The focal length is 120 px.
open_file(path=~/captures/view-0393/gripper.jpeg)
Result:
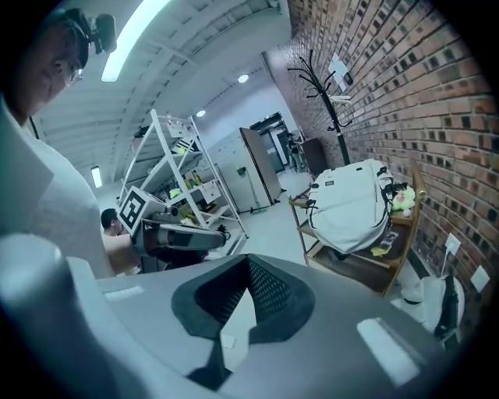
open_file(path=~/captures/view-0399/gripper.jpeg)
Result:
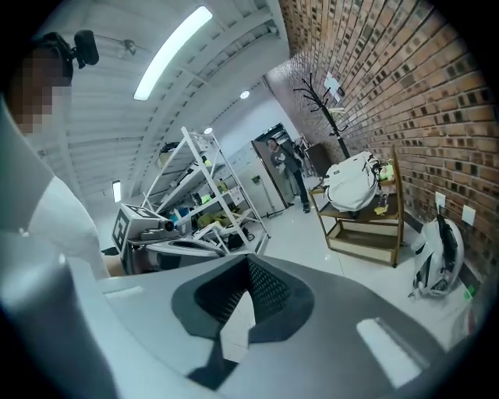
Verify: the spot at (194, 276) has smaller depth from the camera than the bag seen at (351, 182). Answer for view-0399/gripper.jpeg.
Yes.

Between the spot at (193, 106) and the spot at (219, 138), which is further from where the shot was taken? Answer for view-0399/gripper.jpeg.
spot at (219, 138)

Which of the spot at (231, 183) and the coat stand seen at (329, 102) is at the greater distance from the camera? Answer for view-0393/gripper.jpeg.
spot at (231, 183)

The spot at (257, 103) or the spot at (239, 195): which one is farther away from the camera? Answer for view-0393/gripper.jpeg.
spot at (257, 103)

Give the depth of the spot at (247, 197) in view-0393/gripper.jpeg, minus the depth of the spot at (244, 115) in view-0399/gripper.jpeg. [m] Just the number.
-3.07

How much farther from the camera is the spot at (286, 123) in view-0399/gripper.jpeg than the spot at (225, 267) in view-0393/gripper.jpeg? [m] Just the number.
5.30

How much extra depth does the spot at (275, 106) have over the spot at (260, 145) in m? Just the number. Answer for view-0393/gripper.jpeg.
2.02

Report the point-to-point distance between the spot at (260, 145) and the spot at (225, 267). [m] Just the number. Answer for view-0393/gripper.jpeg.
3.04

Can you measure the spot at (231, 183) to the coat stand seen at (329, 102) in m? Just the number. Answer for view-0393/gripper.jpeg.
2.39

